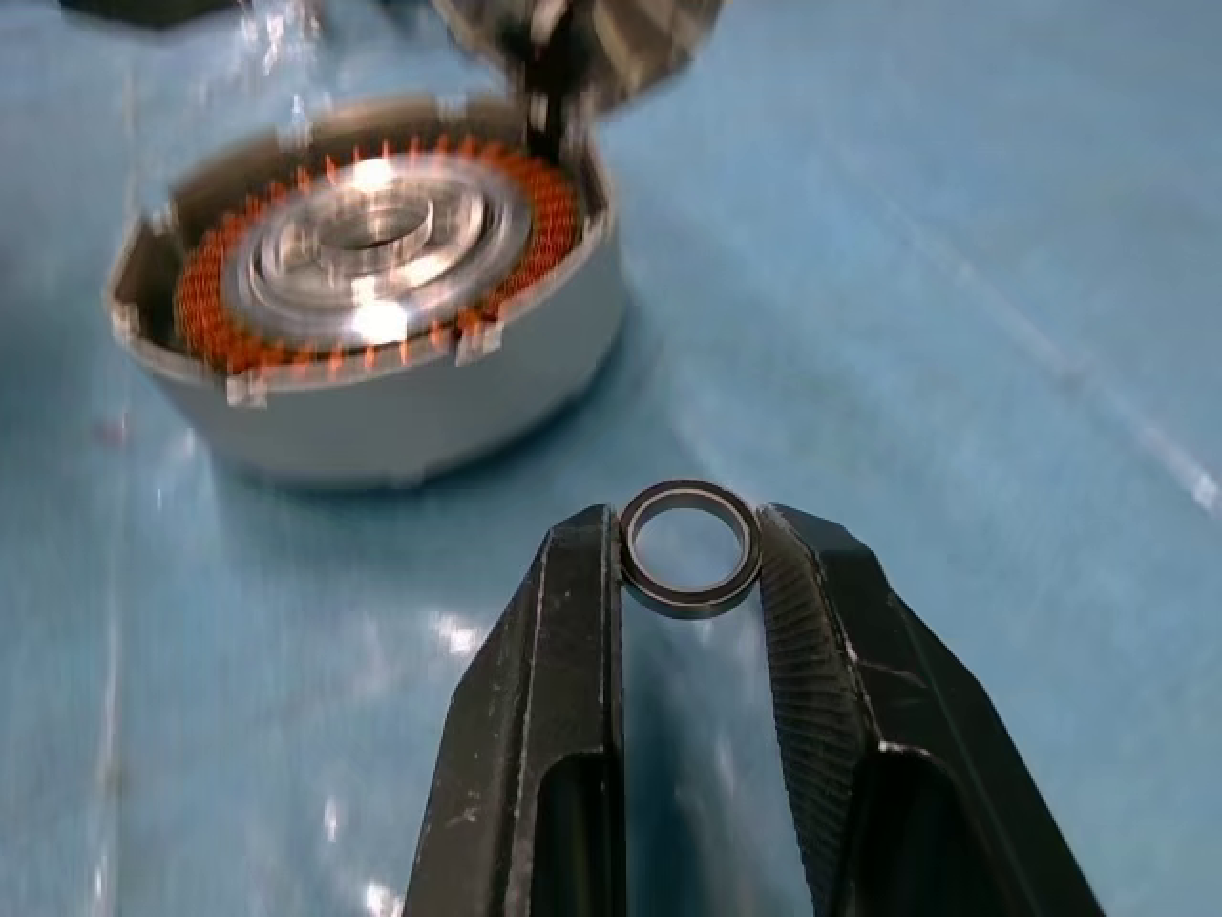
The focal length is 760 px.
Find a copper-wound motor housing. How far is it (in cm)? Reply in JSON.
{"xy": [375, 291], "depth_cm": 13.6}
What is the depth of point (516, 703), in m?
0.065
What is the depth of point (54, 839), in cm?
11.0
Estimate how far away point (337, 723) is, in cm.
11.7
